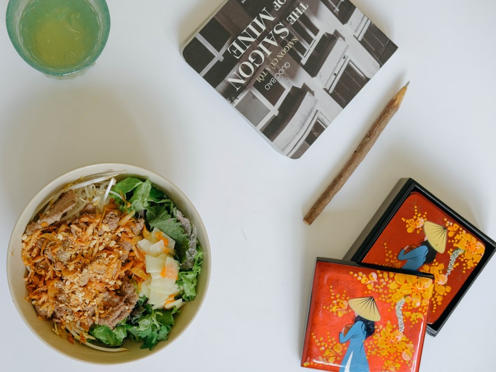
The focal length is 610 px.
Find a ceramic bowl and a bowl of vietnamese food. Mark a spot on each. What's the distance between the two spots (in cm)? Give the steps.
Ceramic bowl: pixel (21, 270), depth ≈ 50.2 cm
Bowl of vietnamese food: pixel (107, 263), depth ≈ 50.5 cm
Offset in the image plane ≈ 7.1 cm
Depth offset = 50.5 − 50.2 = 0.3 cm
Total distance = √(offset in the image plane² + depth offset²) = √(7.1² + 0.3²) = 7.1 cm
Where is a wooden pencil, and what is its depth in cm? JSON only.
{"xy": [357, 155], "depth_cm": 56.7}
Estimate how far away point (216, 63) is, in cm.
55.0
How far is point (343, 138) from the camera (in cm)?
57.7
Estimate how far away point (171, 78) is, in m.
0.56
